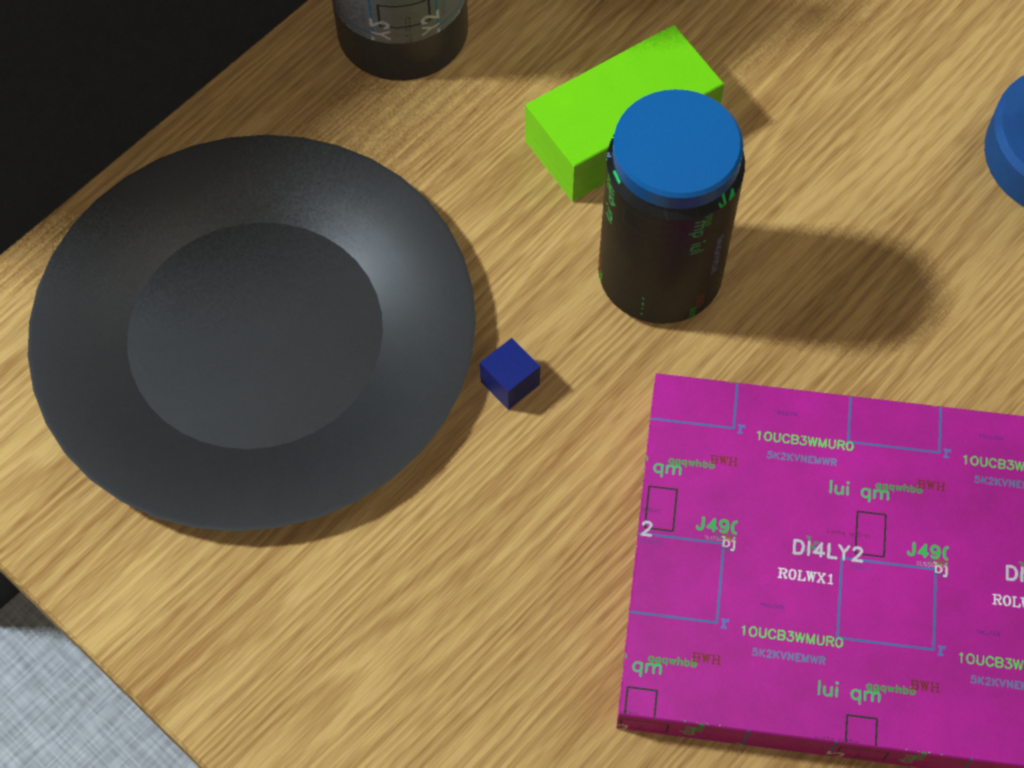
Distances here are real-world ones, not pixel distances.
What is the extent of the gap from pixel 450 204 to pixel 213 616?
0.989 feet

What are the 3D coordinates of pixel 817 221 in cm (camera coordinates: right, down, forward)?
(19.2, -10.2, 110.3)

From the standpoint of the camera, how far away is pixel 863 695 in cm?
94.0

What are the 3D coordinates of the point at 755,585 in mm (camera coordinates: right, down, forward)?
(134, 111, 967)

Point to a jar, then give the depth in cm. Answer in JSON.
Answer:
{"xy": [669, 205], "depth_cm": 95.0}

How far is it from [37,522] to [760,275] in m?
0.46

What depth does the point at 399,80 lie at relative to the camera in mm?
1152

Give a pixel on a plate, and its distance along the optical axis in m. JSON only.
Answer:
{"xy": [251, 332], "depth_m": 1.067}

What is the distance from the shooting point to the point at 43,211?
1.47 meters

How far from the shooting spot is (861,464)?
998 mm

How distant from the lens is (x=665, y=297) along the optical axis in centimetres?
103.6

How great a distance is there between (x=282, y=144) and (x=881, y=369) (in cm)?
39.8

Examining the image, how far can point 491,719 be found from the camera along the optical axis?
966 mm

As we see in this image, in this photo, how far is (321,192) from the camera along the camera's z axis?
1.10 m

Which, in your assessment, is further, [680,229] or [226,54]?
[226,54]

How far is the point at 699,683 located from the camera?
0.94 m

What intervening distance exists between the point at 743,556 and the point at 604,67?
0.33 meters

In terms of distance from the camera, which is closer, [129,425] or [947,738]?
[947,738]

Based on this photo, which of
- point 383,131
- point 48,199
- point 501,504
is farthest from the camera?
point 48,199
